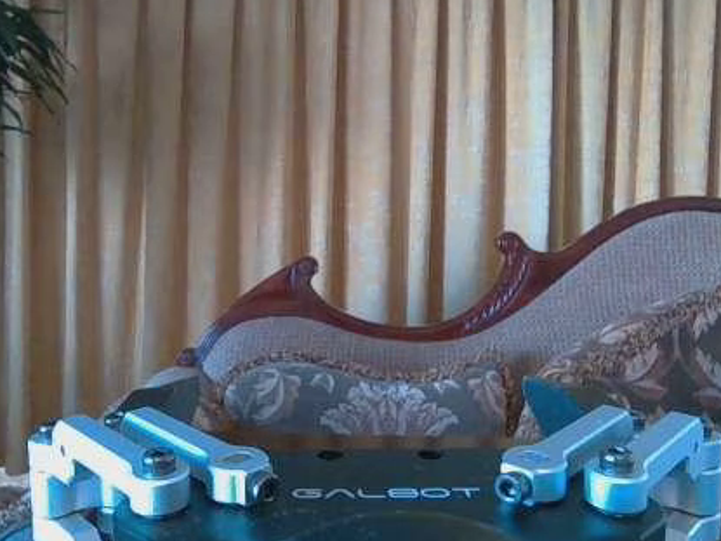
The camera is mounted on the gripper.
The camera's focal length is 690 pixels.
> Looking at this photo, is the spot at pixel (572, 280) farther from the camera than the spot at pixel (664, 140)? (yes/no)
no
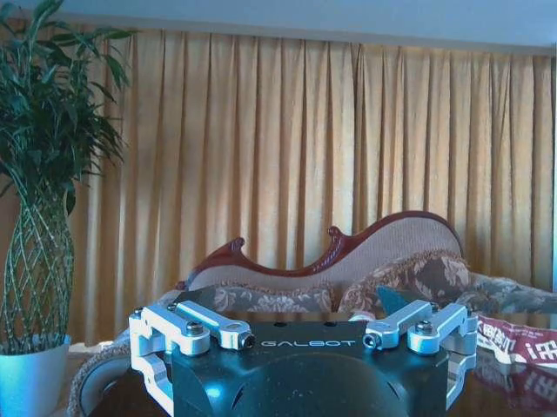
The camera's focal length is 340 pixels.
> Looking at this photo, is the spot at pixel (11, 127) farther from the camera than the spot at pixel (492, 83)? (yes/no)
no
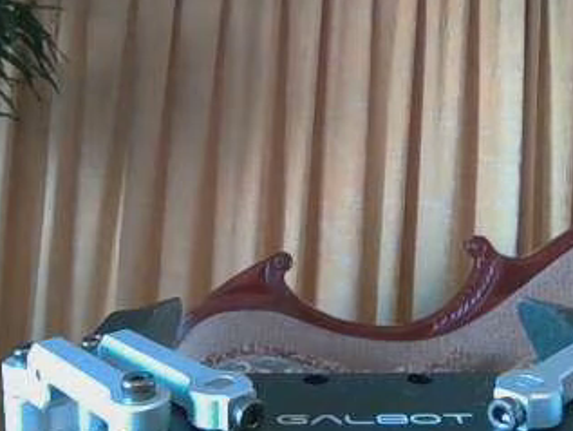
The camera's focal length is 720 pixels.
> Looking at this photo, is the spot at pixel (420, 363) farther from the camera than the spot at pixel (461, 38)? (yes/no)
no
